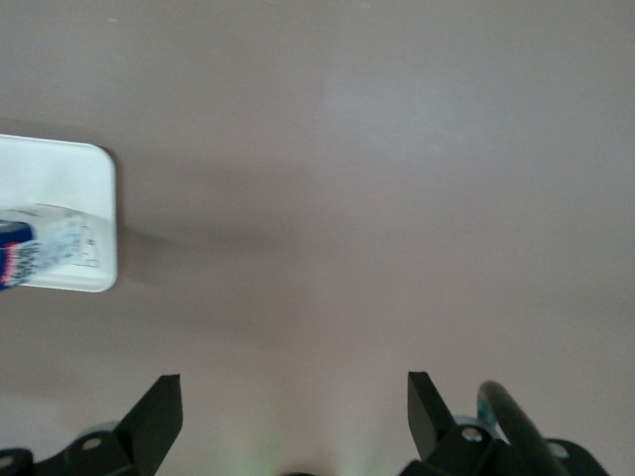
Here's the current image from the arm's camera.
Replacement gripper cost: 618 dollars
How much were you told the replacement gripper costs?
618 dollars
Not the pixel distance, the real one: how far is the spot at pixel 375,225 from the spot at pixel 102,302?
17.2 in
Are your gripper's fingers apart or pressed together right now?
Apart
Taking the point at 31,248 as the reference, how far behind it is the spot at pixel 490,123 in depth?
3.0 in
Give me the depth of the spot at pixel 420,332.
24.0 in
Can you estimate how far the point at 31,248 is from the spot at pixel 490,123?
23.9 in
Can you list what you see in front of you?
I can see a white tray, a package with blue, white and red on it, and the black fingers of my gripper over a plain greyish surface.
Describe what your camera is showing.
My camera shows a mostly bare, greyish surface with a white tray holding a printed package at the left edge, and my black gripper fingers at the bottom.
